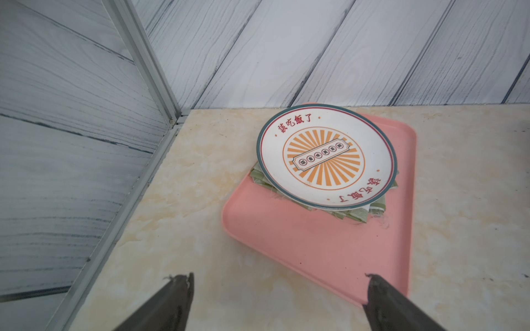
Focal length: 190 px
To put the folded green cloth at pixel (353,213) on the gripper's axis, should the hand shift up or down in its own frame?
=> Shift down.
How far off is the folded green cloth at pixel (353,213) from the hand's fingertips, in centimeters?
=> Something like 16.5 cm.
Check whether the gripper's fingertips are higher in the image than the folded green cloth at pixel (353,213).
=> No.
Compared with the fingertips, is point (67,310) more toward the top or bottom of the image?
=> Point (67,310) is nearer the bottom of the image than the fingertips.
